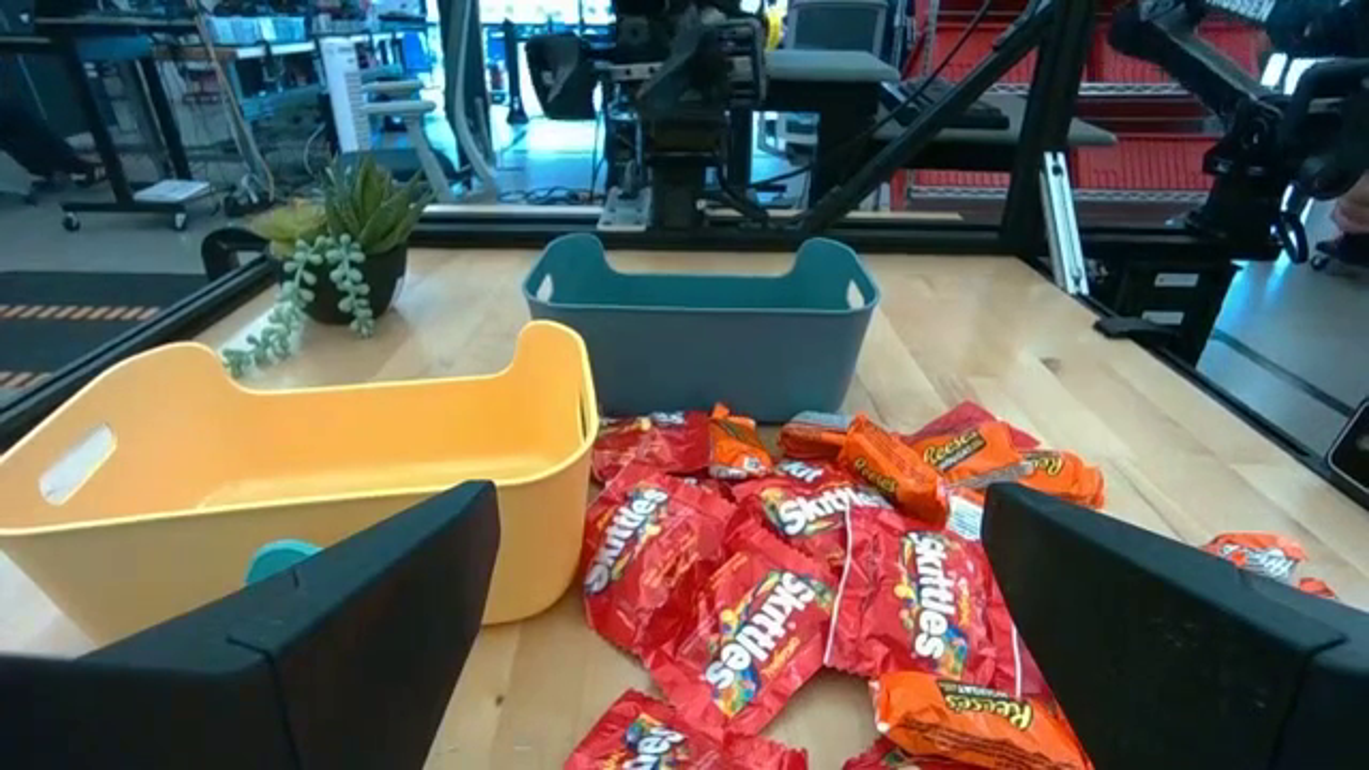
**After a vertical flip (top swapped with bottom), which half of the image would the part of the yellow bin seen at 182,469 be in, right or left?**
Left

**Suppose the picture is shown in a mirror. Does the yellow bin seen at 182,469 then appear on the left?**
No

